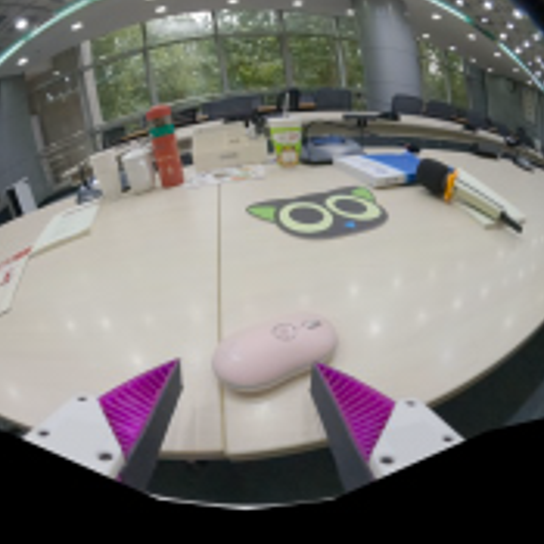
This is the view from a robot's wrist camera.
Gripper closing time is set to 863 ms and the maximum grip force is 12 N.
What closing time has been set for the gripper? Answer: The gripper closing time is set to 863 ms.
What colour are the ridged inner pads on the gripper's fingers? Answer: The ridged pads are bright purple-magenta.
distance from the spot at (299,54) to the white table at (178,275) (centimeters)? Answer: 591.2 cm
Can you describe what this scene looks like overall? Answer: A two-fingered gripper is held over a pale tabletop in a room that looks like a meeting space, with chairs and large windows in the background. Various items are spread over the table, including papers, a cup and a flat cat-face shape. Trees can be seen outside through the glass.
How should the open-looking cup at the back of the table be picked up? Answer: Gently by its sides, kept upright.
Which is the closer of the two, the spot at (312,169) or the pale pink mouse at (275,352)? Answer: the pale pink mouse at (275,352)
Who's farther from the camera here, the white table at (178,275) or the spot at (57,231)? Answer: the spot at (57,231)
